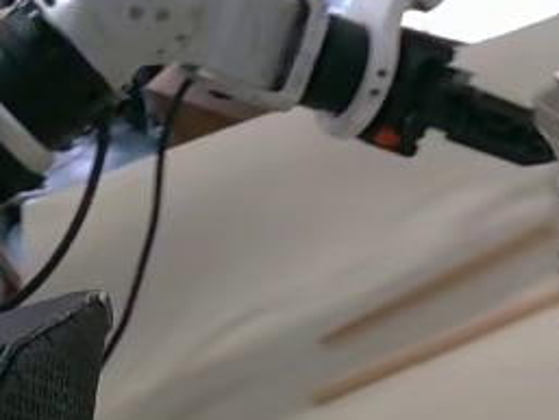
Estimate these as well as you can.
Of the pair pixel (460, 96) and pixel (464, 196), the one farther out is pixel (464, 196).
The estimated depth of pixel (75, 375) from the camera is 3.4 inches.
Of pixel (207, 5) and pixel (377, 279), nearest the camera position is pixel (207, 5).
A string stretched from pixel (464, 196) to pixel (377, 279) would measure 3.6 inches.
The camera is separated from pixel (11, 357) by 2.9 inches.
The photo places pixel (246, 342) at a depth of 18.2 inches.
